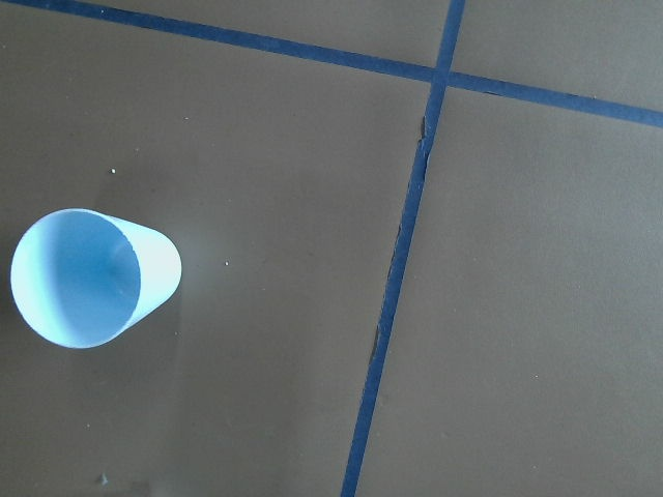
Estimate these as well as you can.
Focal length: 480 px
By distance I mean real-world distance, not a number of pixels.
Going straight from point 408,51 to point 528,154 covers 110 mm.
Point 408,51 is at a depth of 332 mm.
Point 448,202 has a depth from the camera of 334 mm.
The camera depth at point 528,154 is 330 mm.
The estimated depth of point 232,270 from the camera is 345 mm.
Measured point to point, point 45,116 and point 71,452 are 250 mm apart.
